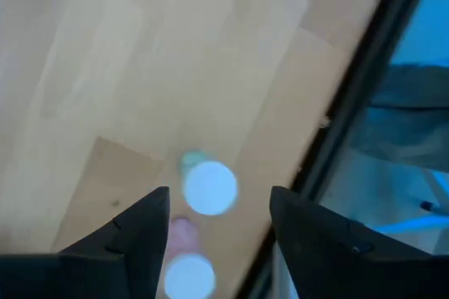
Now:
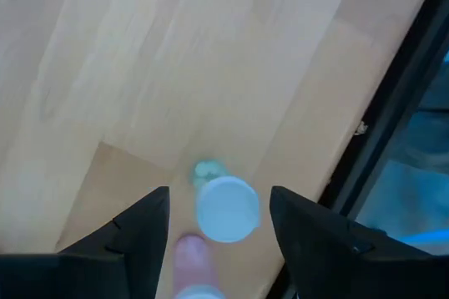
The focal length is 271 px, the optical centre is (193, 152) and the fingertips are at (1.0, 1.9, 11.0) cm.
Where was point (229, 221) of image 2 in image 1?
[211, 196]
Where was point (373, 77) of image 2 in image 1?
[335, 75]
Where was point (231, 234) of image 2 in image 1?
[215, 208]
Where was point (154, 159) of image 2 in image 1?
[146, 151]
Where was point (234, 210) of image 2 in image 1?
[215, 186]
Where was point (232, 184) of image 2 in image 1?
[212, 166]
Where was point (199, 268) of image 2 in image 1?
[187, 243]
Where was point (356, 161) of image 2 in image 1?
[320, 151]
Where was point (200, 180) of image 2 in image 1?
[187, 168]
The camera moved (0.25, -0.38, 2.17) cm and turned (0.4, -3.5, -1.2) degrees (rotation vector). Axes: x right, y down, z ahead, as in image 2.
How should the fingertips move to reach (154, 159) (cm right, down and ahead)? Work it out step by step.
In image 1: (146, 151)
Lens distortion: small
Corrected for the turn = (146, 151) rotated by (-0.4, 3.5, 1.2) degrees = (163, 152)
Parallax in x = 163 − 154 = 9 px, too small to triangulate
Estimated depth ≈ 16.7 cm
Right of the camera = (x − centre x) × depth / focal length = (154 − 193) × 16.7 / 271 = -2.4 cm
Down from the camera = (y − centre y) × depth / focal length = (159 − 152) × 16.7 / 271 = 0.4 cm
Offset = (right, down, depth) − fingertips = (-2.4, 0.4, 16.7) − (1.0, 1.9, 11.0) = (-3.4, -1.5, 5.7) cm
Between the fingers? no
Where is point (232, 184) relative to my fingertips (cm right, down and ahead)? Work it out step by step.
In image 1: (212, 166)
Lens distortion: small, but the point shifts too little to triangulate reliably
Estimated depth ≈ 11.1 cm
Right of the camera = (x − centre x) × depth / focal length = (232 − 193) × 11.1 / 271 = 1.6 cm
Down from the camera = (y − centre y) × depth / focal length = (184 − 152) × 11.1 / 271 = 1.3 cm
Offset = (right, down, depth) − fingertips = (1.6, 1.3, 11.1) − (1.0, 1.9, 11.0) = (0.6, -0.6, 0.1) cm
Between the fingers? yes
